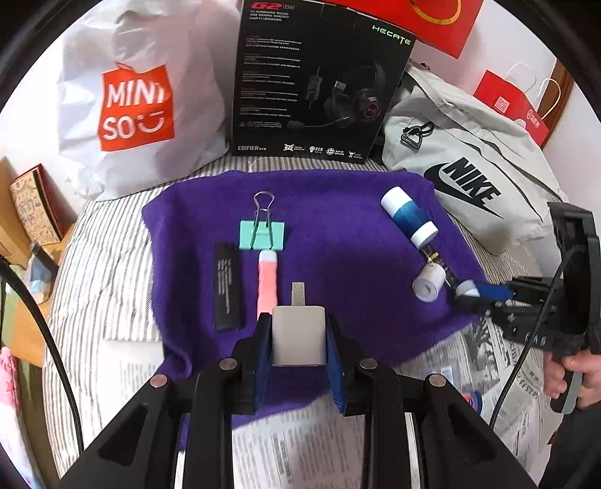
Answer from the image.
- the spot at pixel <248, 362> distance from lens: 7.9 centimetres.
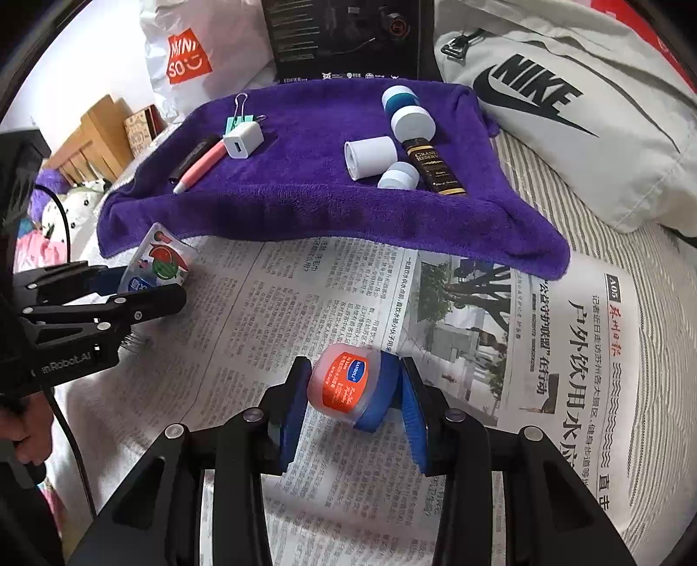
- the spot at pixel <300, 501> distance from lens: 9.3 centimetres.
